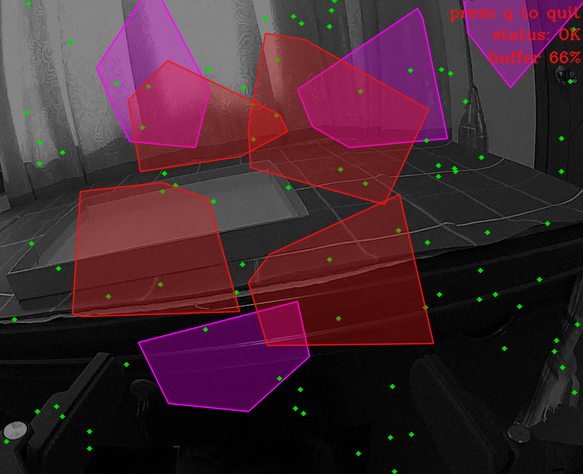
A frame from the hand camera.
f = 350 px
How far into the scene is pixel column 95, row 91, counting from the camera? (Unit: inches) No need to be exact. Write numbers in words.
Twenty-six inches
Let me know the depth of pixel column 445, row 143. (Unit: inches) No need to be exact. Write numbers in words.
Twenty-seven inches
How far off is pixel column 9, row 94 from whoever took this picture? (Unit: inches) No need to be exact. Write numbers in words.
Twenty-four inches
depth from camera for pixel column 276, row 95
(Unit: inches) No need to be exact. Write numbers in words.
Twenty-eight inches
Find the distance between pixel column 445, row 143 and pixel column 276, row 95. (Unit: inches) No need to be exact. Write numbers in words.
Fifteen inches
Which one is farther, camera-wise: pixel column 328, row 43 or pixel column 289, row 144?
Pixel column 289, row 144
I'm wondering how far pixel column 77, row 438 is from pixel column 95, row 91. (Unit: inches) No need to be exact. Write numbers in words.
Thirty-two inches
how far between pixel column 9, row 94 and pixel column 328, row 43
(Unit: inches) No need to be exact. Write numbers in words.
Thirty-one inches
